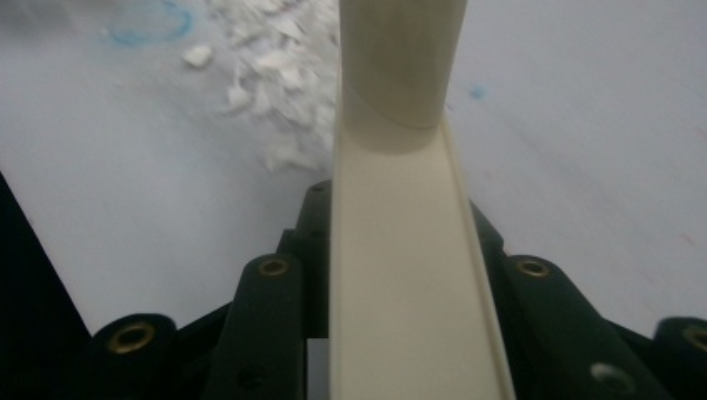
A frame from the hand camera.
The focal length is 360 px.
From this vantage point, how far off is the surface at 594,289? About 164 mm.
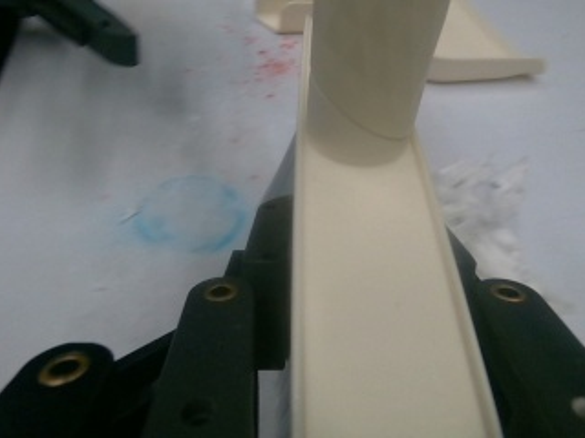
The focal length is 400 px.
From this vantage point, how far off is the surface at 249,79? About 252 mm.
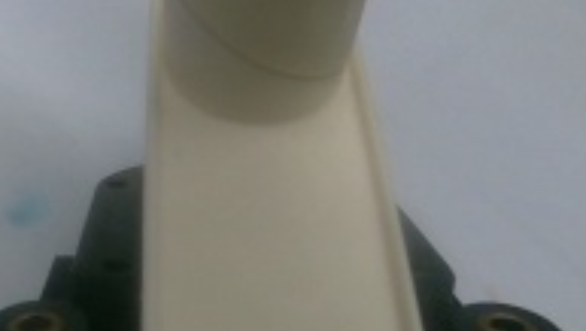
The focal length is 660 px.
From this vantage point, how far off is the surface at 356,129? About 97 mm.
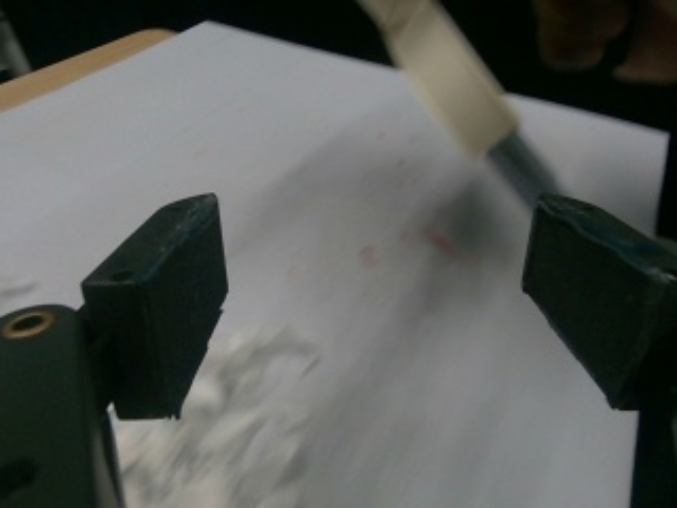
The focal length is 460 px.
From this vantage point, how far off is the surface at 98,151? About 350 mm.
